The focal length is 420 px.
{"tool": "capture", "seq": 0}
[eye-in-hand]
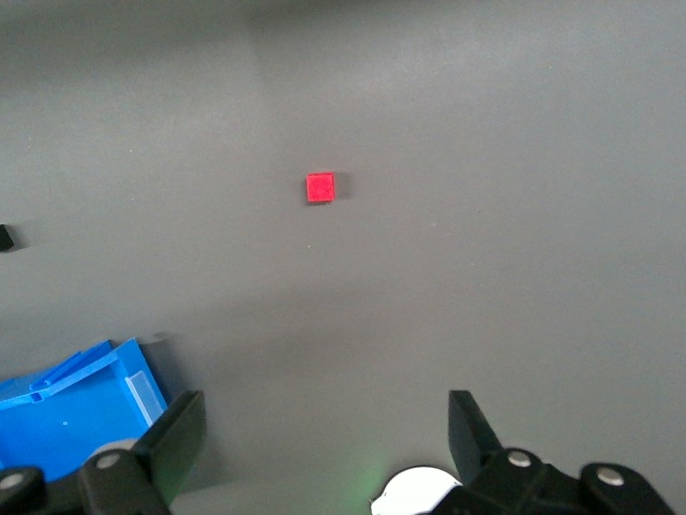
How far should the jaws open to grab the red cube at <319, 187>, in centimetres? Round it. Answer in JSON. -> {"estimate_cm": 4}
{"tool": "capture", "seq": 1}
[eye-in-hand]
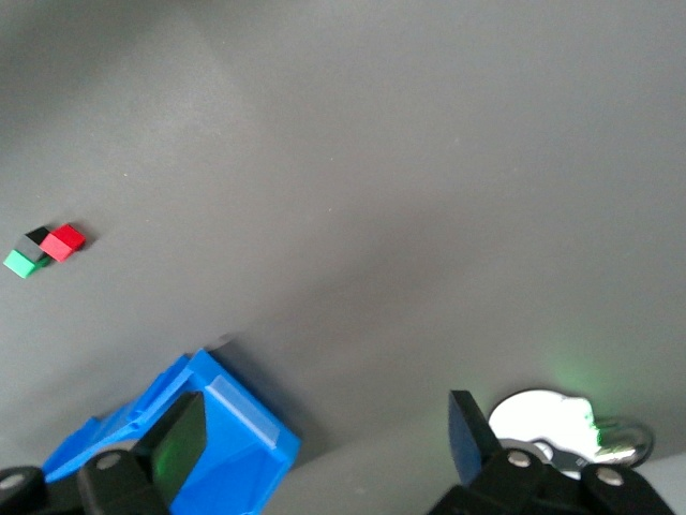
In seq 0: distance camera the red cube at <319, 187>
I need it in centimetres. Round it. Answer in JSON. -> {"estimate_cm": 58}
